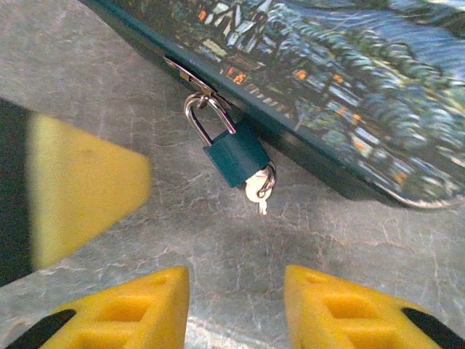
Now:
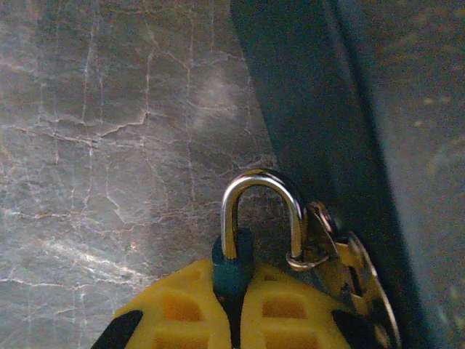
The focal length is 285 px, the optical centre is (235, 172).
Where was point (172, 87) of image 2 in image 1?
[144, 137]
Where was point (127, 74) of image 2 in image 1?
[120, 134]
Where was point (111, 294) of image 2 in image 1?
[116, 274]
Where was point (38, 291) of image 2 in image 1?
[76, 273]
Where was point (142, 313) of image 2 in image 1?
on the gripper
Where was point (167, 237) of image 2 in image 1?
[147, 232]
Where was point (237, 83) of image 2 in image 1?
[182, 128]
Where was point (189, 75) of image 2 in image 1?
[153, 128]
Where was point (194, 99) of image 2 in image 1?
[157, 142]
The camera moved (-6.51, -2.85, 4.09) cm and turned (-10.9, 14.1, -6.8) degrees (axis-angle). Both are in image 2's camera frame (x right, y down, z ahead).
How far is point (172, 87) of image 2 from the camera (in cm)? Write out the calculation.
In image 1: (144, 137)
Lens distortion: small
Corrected for the turn = (144, 137) rotated by (10.9, -14.1, 6.8) degrees = (60, 54)
Disparity in x = 60 - 172 = -112 px
Pixels from centre = 60 - 235 = -175 px
Depth = (focal length * move right - pixels from centre * move ahead) / disparity = (285 * (-6.51) - (-175) * 4.09) / (-112) = (-1855.35 - (-715.75)) / (-112) = -1139.6 / (-112) = 10.2 cm
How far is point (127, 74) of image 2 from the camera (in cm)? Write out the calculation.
In image 1: (120, 134)
Lens distortion: small
Corrected for the turn = (120, 134) rotated by (10.9, -14.1, 6.8) degrees = (28, 45)
Disparity in x = 28 - 127 = -99 px
Pixels from centre = 28 - 235 = -207 px
Depth = (focal length * move right - pixels from centre * move ahead) / disparity = (285 * (-6.51) - (-207) * 4.09) / (-99) = (-1855.35 - (-846.63)) / (-99) = -1008.72 / (-99) = 10.2 cm
